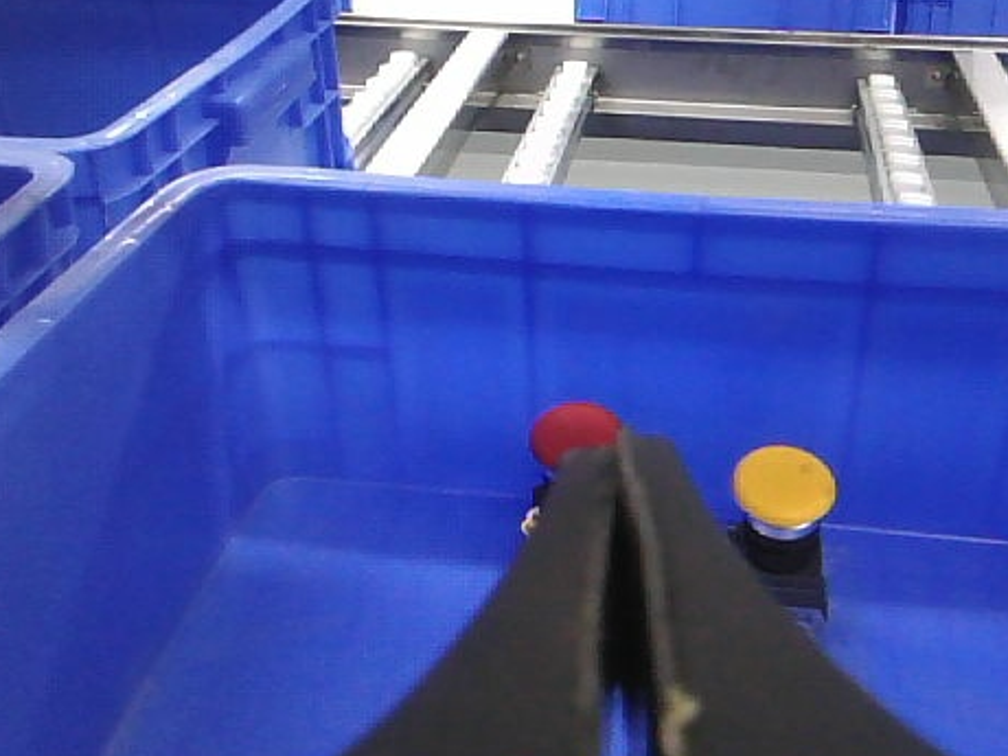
What's the actual width across the yellow button? No need to be exact. Answer: ~37 mm
